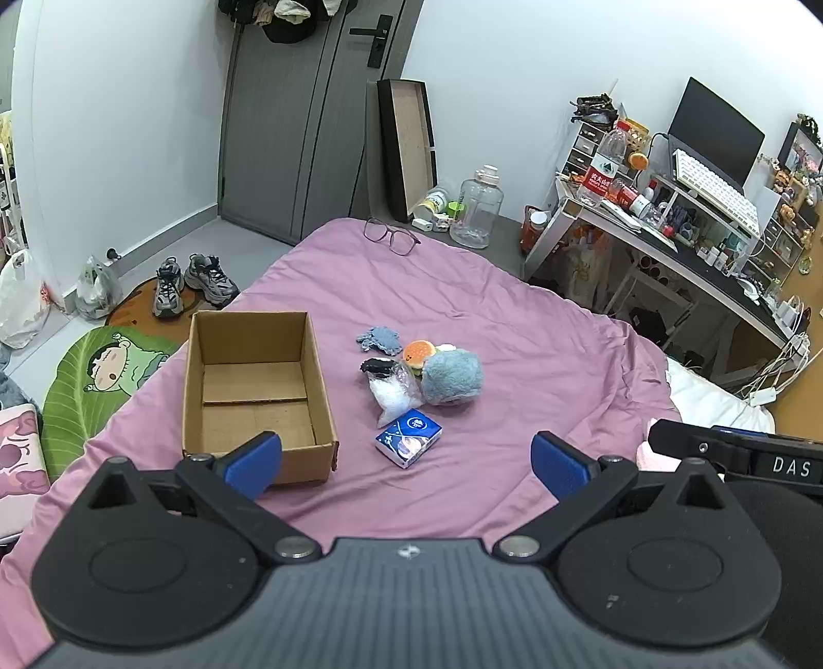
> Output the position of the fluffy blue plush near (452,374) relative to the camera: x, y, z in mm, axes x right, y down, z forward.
(56, 39, 469)
